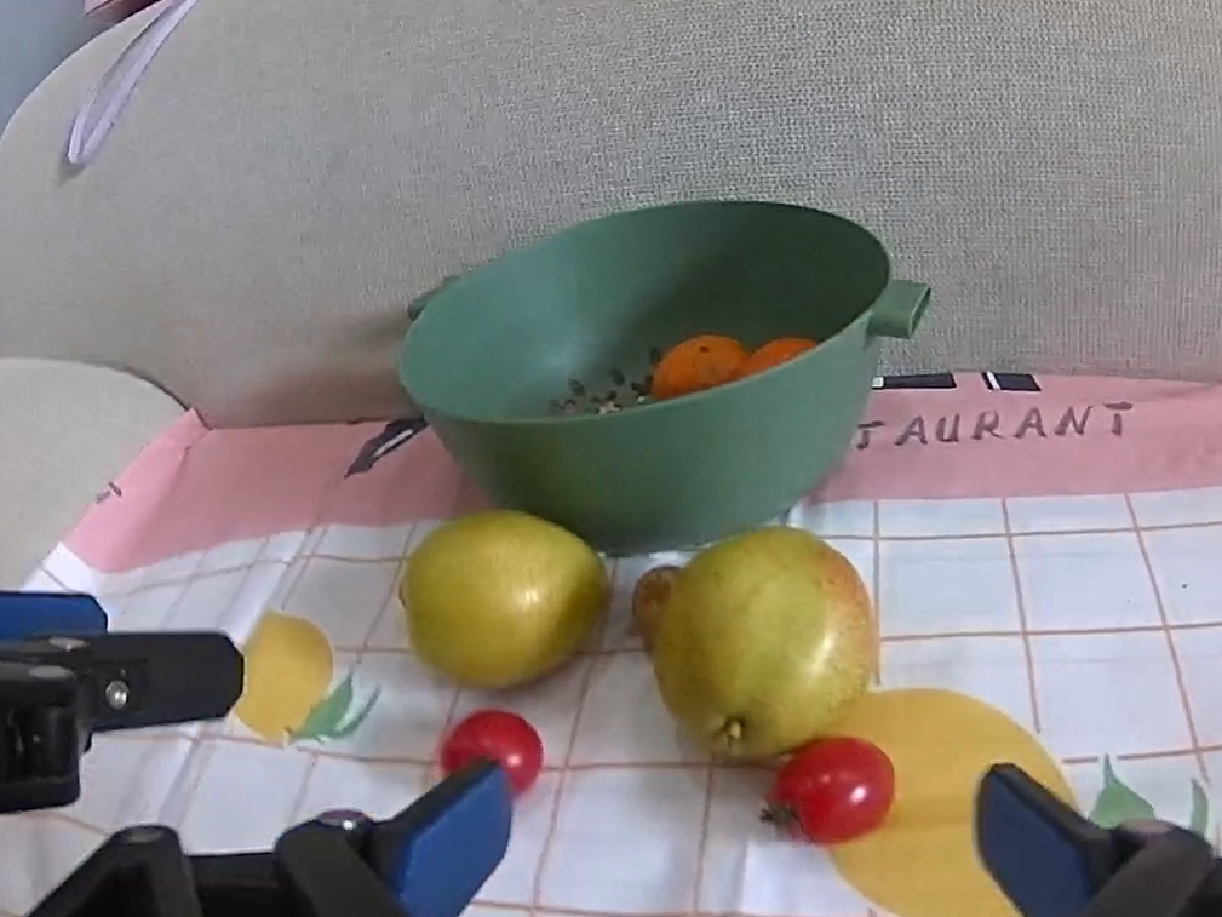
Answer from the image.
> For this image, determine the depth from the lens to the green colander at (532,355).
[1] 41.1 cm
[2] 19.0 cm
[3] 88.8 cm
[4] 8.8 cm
1
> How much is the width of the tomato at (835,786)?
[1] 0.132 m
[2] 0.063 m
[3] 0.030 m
3
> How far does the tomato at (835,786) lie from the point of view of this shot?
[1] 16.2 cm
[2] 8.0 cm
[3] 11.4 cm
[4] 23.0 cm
4
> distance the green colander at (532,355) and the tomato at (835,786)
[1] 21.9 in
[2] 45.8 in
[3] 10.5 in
3
